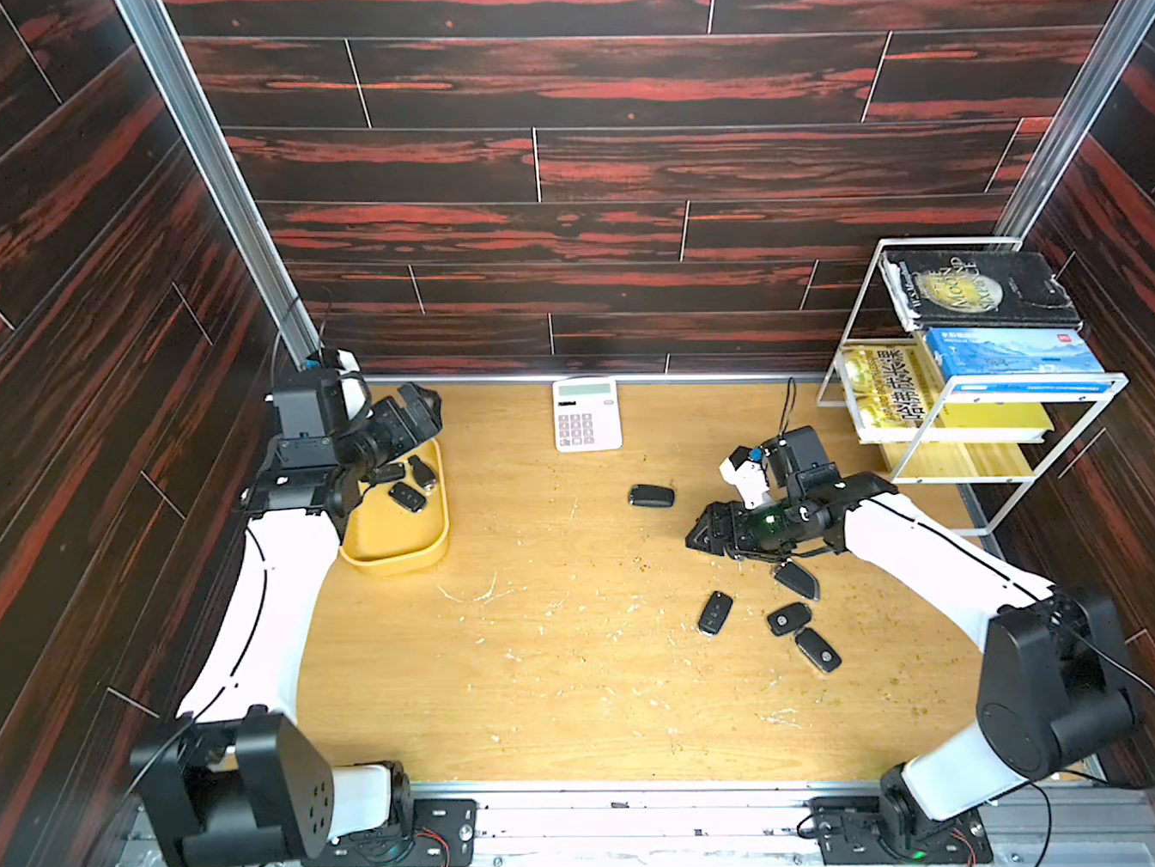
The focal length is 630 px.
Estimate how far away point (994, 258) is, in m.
0.892
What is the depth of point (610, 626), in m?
0.921
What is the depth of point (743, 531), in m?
0.787
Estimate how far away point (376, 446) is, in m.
0.688
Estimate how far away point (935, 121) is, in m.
0.871
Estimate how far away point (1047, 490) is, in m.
0.915
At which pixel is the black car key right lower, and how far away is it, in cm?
(828, 660), 87.7 cm
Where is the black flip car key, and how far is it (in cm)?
(401, 495), 104.4 cm
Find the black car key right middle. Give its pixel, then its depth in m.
(783, 620), 0.911 m
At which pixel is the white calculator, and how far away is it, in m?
(586, 410), 1.161 m
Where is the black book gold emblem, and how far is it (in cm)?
(932, 289), 85.4 cm
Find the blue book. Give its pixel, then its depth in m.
(973, 359), 0.770 m
